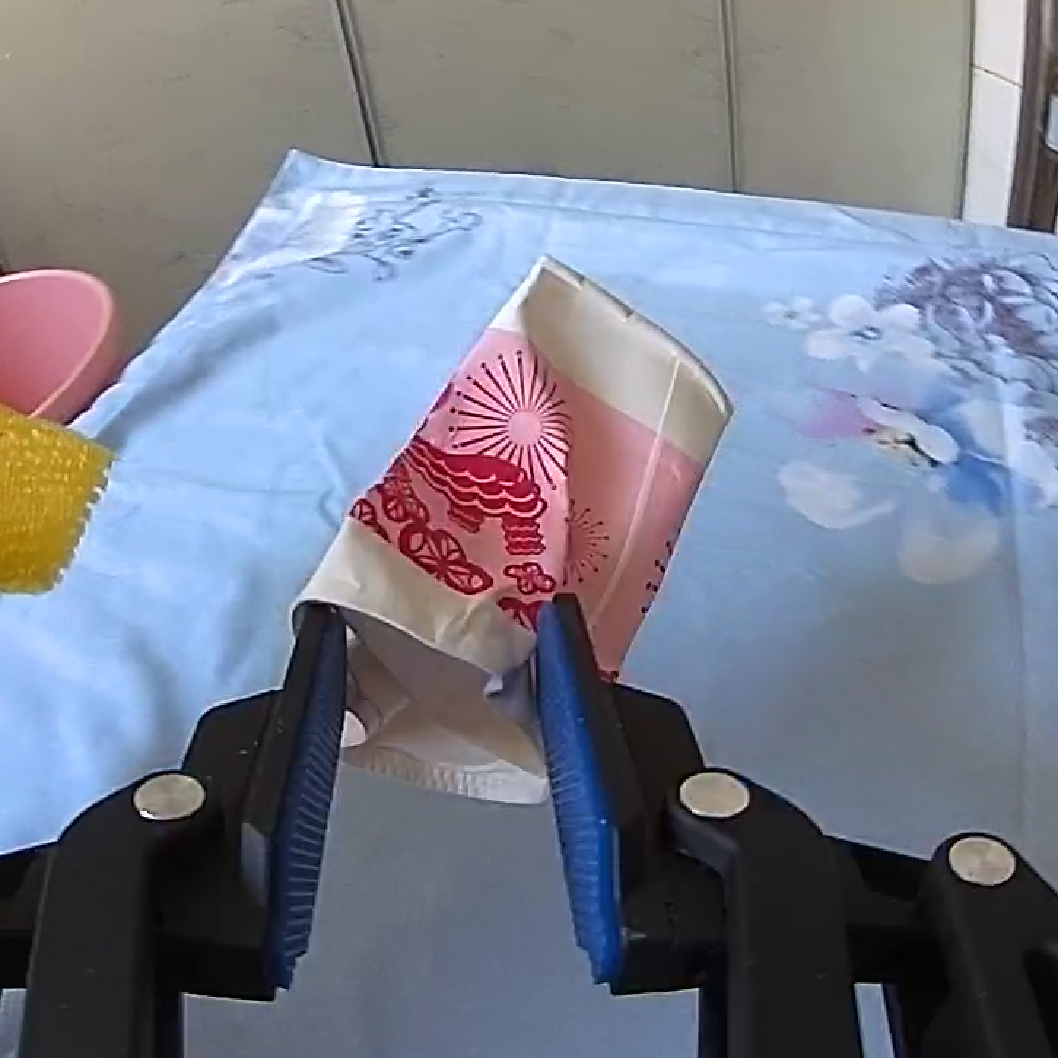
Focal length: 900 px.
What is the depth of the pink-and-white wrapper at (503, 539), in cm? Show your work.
Real size ≈ 4.8 cm
Endpoints: (386, 472), (641, 619)
Apparent size = √((641 - 386)² + (619 - 472)²) = 294 px
Depth = focal length · real size / apparent size = 900 · 4.8 / 294 = 14.7 cm
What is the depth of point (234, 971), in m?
0.062
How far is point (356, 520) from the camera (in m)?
0.132
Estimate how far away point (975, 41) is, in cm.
93.3
